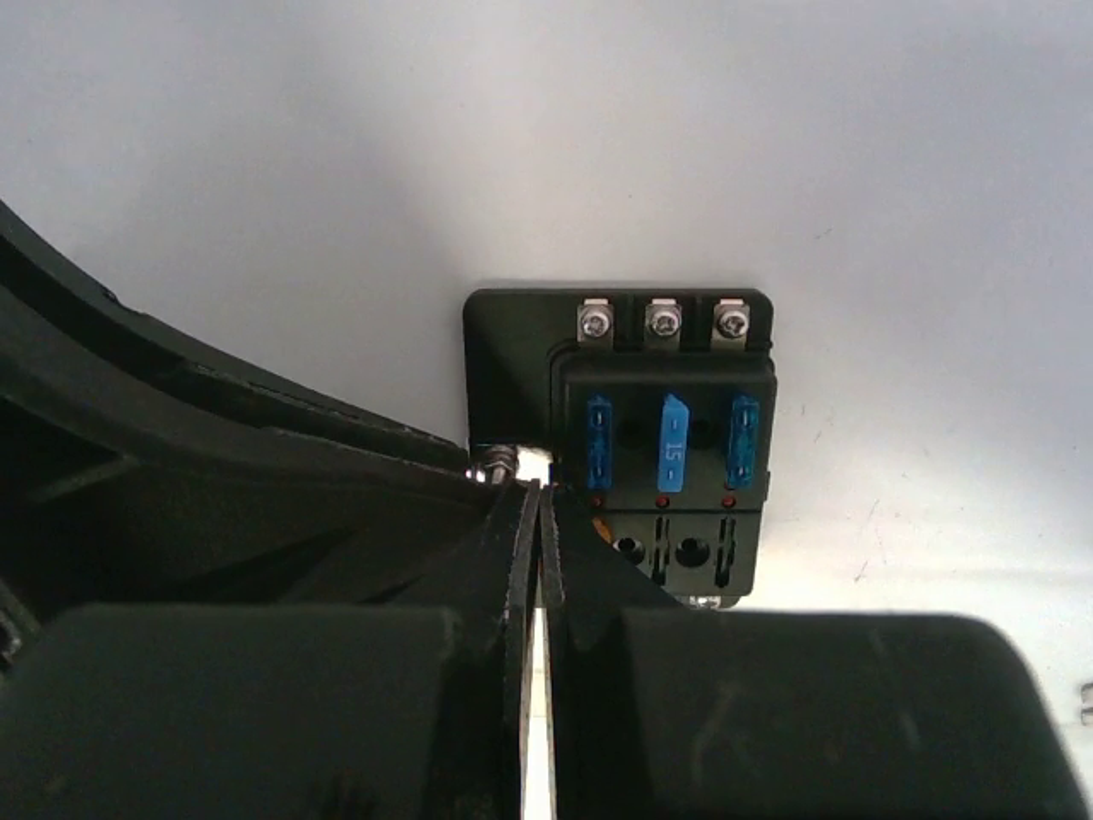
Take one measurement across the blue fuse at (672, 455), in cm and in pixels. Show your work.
Physical span ≈ 2.1 cm
Opposite edges: (669, 491), (677, 398)
Apparent span = √((677 - 669)² + (491 - 398)²) = 93 px
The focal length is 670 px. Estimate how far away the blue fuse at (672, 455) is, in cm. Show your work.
Depth = focal length · physical span / apparent span = 670 · 2.1 / 93 = 15.1 cm
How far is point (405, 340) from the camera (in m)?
0.162
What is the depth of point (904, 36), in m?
0.134
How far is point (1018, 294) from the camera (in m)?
0.151
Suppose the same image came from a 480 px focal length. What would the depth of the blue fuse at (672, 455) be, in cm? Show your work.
Depth = focal length · physical span / apparent span = 480 · 2.1 / 93 = 10.8 cm
